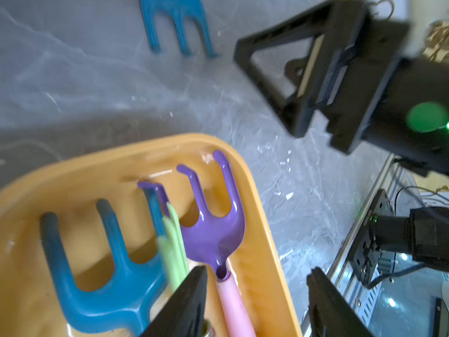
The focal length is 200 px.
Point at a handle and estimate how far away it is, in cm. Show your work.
Position in the image: (242, 336)
Endpoints: (225, 318), (246, 310)
Size in the image = sqrt((246 - 225)^2 + (318 - 310)^2) = 22 px
True size: about 2.1 cm
Depth = focal length * true size / size in the image = 200 * 2.1 / 22 = 19.1 cm
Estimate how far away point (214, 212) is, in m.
0.199
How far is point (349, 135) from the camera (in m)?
0.110
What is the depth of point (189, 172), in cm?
18.1
